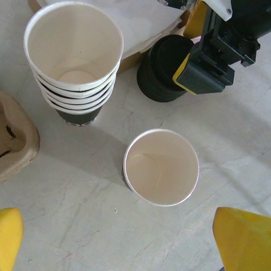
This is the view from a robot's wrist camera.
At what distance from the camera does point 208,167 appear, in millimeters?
385

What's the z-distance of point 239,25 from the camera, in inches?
9.4

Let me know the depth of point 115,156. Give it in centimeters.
35.5

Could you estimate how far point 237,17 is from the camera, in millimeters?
235

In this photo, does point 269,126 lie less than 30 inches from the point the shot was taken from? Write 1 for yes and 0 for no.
1

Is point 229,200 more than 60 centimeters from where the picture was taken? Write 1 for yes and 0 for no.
0

